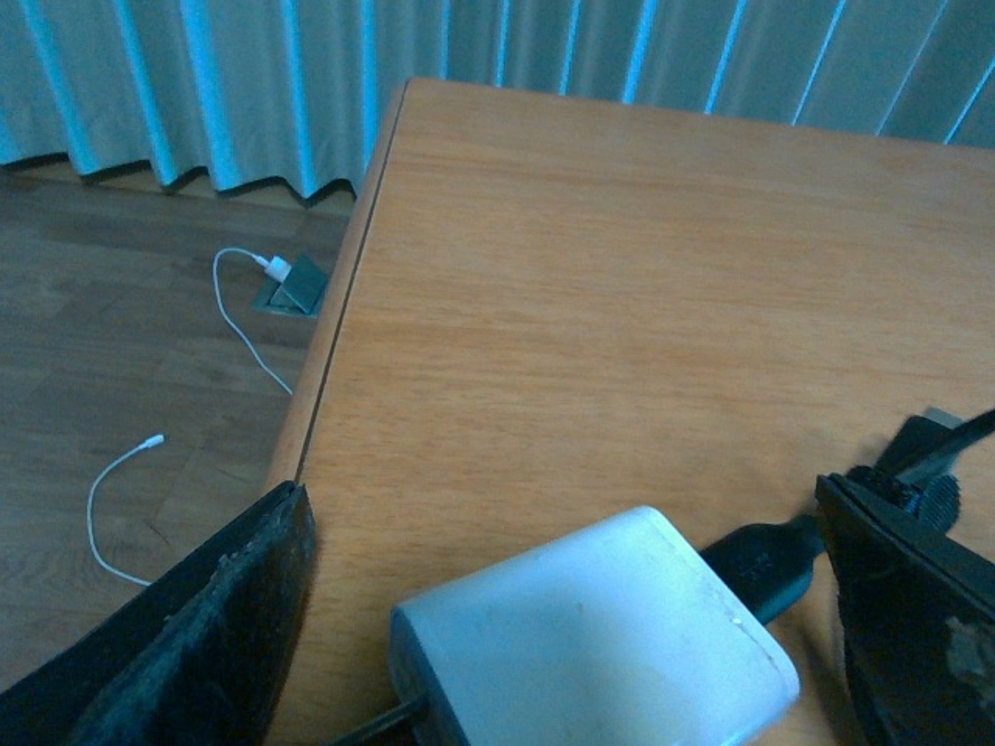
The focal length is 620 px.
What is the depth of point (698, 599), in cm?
9.8
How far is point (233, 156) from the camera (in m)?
1.252
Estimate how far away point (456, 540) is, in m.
0.124
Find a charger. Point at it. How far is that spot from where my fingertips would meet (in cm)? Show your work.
Where the fingertips would meet: at (559, 493), depth ≈ 10.2 cm
Charger: at (591, 644), depth ≈ 8.9 cm
Forward = object depth - fingertip depth = 8.9 - 10.2 = -1.3 cm
Right of the fingertips ≈ 0.3 cm
Down from the fingertips ≈ 2.0 cm
Straight-line distance = sqrt(forward^2 + right^2 + down^2) = sqrt((-1.3)^2 + 0.3^2 + 2.0^2) = 2.4 cm
